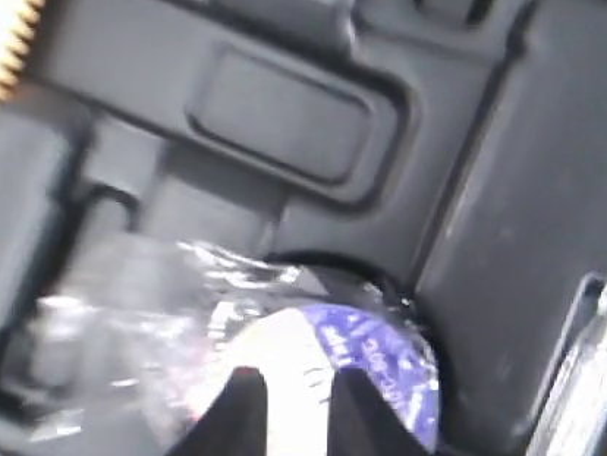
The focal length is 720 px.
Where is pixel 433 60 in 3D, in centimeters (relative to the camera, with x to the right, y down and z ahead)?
(2.9, -3.7, 16.3)

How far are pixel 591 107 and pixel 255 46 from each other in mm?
75

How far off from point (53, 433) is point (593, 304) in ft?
0.409

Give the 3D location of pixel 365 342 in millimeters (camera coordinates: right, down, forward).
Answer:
(13, 24, 152)

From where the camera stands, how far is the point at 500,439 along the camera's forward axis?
15.5 centimetres

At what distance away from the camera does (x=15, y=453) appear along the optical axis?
0.166 metres

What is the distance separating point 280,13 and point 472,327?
8.1cm

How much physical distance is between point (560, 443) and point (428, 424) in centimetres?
3.0

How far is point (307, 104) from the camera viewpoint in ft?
0.559

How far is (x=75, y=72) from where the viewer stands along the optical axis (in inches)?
6.72

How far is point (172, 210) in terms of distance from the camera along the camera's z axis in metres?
0.169

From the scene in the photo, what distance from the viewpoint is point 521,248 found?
15.6 centimetres

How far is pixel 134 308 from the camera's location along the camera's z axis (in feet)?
0.548

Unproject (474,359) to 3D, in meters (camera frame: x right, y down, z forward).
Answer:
(0.036, 0.028, 0.154)

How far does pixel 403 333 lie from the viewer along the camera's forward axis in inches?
6.07

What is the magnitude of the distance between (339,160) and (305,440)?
6.4 centimetres

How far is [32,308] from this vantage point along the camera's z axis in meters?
0.169

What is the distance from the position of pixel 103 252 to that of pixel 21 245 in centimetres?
1.9
